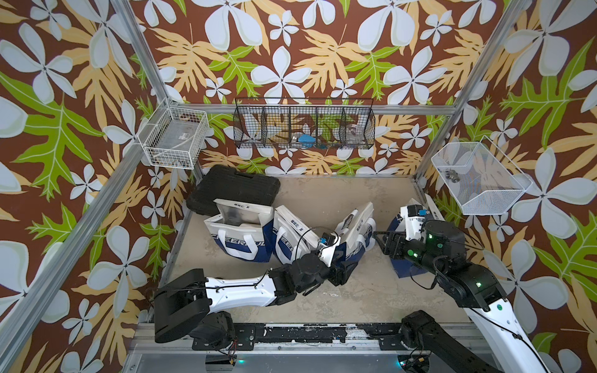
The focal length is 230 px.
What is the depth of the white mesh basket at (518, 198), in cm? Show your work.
True size ≈ 12.6 cm
Edges: (504, 214), (532, 183)
Size in pixels = √((532 − 504)² + (214 − 183)²) = 42 px
Depth = focal length × true size ÷ size in pixels = 230 × 12.6 ÷ 42 = 69.0 cm
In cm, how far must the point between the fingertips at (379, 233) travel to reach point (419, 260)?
14.6
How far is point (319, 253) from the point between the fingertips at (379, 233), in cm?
19.1
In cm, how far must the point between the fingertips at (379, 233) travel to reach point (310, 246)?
20.9
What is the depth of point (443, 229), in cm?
48.2
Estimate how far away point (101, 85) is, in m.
0.635
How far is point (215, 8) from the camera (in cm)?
70.5
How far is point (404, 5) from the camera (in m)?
0.702
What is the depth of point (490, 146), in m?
0.796
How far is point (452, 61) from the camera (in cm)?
82.8
